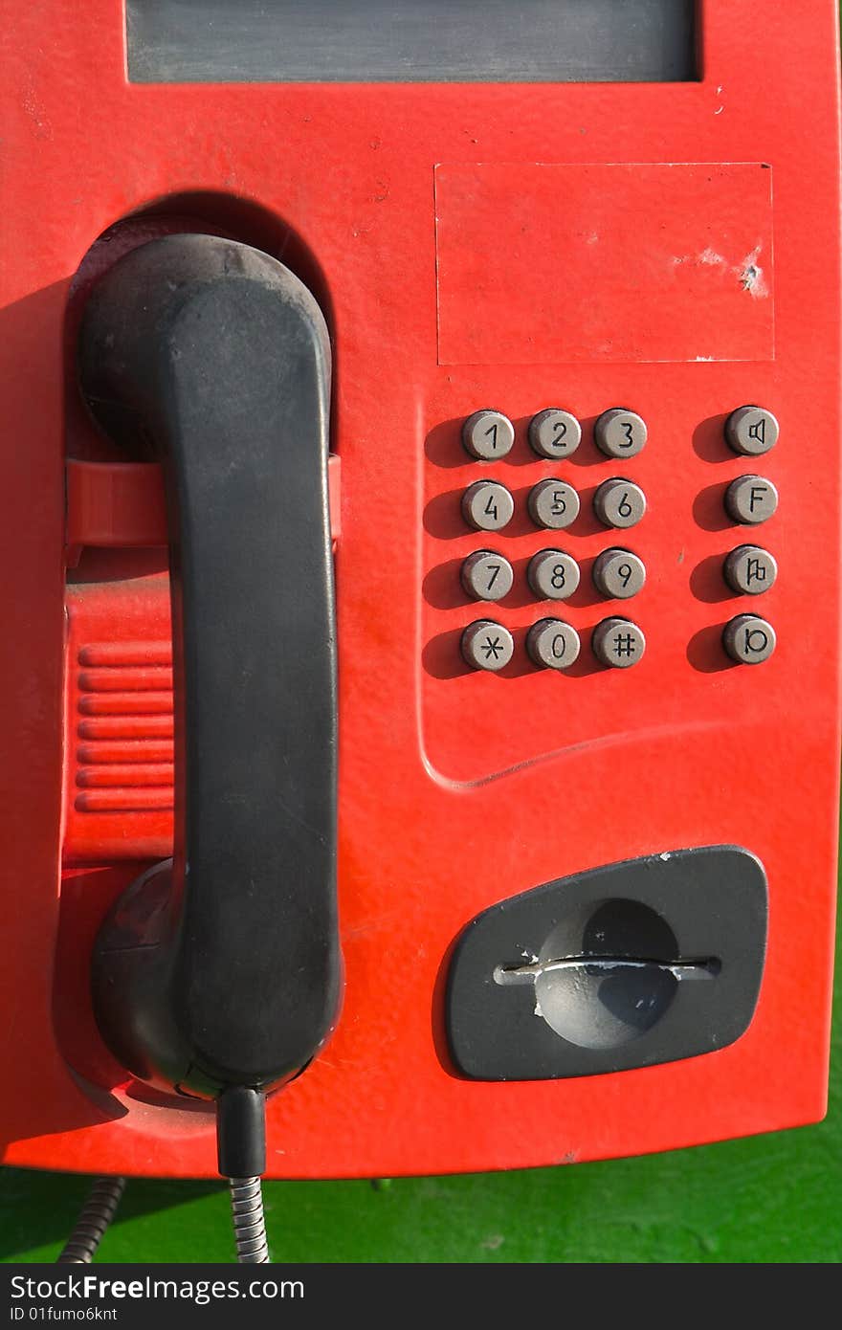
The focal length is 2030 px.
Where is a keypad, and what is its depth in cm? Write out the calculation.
Location: (609, 515)
Edge pixels: (463, 558), (774, 512)
Span in the image = √((774 - 463)² + (558 - 512)²) = 314 px
Actual span ≈ 8.5 cm
Depth = focal length × actual span / span in the image = 2030 × 8.5 / 314 = 55.0 cm
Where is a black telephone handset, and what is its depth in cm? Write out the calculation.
Location: (239, 668)
Edge pixels: (220, 242), (239, 1173)
Span in the image = √((239 - 220)² + (1173 - 242)²) = 931 px
Actual span ≈ 23.0 cm
Depth = focal length × actual span / span in the image = 2030 × 23.0 / 931 = 50.2 cm
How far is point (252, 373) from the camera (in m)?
0.50
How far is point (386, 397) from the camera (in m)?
0.54
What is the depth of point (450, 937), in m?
0.55
